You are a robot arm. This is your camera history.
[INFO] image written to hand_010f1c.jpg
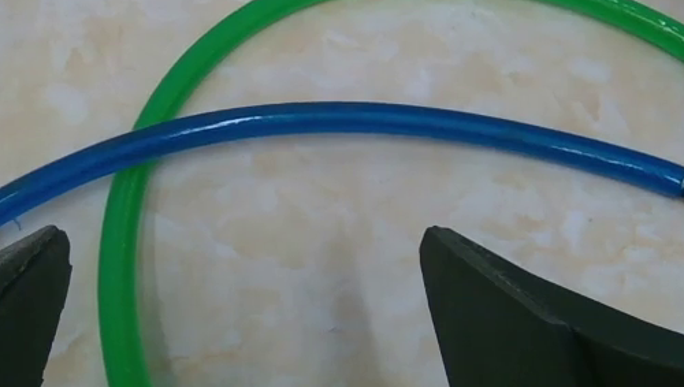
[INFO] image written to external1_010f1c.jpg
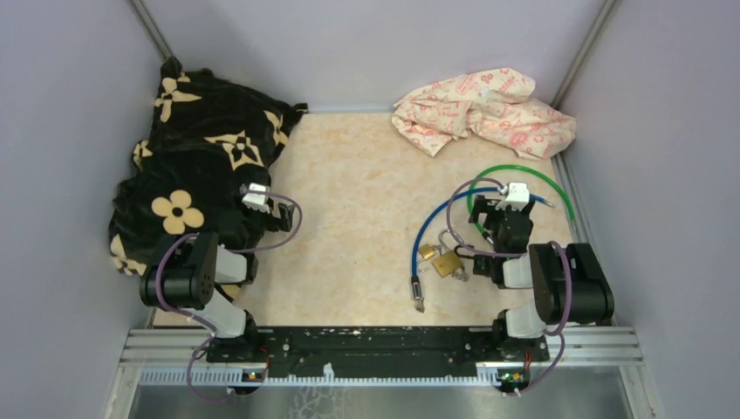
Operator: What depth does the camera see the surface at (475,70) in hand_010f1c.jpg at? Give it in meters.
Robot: 0.268 m
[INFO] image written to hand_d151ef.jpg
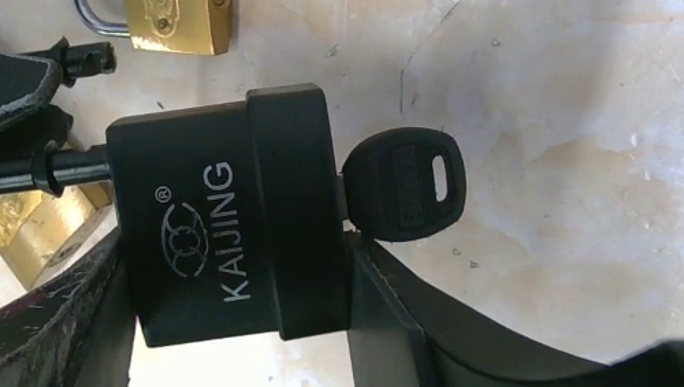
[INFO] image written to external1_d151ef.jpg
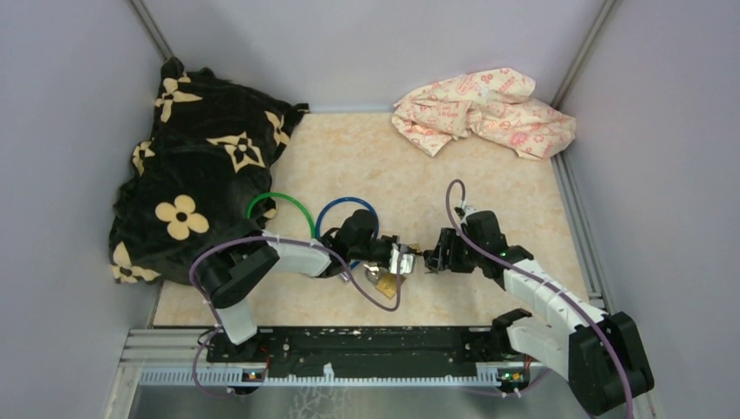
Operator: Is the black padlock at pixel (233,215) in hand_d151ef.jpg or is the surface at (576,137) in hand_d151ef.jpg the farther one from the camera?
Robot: the surface at (576,137) in hand_d151ef.jpg
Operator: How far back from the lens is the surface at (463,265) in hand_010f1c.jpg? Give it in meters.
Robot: 0.126 m
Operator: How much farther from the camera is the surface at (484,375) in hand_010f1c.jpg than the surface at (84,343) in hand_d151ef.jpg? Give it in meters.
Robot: 0.026 m
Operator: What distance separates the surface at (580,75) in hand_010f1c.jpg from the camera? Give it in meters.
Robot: 0.272 m
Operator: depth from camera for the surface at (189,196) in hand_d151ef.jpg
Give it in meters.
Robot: 0.122 m
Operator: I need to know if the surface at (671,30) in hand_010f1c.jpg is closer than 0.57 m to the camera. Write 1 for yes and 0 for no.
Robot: 1
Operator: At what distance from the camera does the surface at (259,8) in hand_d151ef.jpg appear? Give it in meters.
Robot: 0.164 m
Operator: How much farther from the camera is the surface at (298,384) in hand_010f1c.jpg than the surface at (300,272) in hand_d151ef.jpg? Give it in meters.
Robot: 0.069 m
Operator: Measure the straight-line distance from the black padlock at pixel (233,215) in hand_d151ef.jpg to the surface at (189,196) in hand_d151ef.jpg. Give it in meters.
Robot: 0.010 m
